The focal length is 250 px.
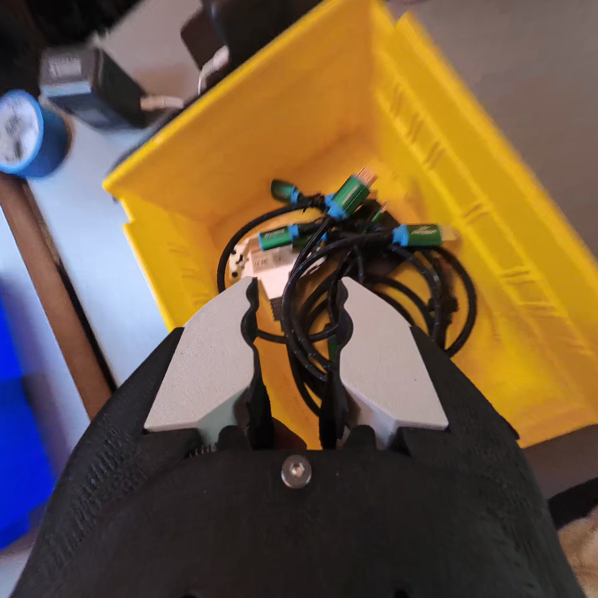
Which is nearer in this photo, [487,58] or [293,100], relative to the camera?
[293,100]

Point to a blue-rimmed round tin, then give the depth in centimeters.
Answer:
[29,132], 32.4 centimeters

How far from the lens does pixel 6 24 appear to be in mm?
1339

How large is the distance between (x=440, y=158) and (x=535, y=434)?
7.41 inches

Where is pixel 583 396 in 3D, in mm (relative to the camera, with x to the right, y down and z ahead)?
(171, 59, 151)

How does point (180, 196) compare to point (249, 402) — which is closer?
point (249, 402)

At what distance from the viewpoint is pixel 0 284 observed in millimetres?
293

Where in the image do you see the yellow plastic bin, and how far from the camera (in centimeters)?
(323, 106), 19.8 centimeters

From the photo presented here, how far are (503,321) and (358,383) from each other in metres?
0.180

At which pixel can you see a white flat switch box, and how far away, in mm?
(272,272), 228 mm

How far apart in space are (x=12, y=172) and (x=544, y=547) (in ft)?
1.676

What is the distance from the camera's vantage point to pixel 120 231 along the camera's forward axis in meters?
0.297

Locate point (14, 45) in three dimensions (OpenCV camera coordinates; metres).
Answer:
(-1.503, -1.340, 1.325)

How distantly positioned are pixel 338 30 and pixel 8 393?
1.441 feet

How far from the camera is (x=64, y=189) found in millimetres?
317

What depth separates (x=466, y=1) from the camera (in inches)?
8.68

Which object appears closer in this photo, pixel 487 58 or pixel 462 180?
pixel 462 180

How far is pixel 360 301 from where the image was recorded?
10.6 centimetres

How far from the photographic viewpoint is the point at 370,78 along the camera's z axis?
188 mm

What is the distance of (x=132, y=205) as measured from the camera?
188 mm
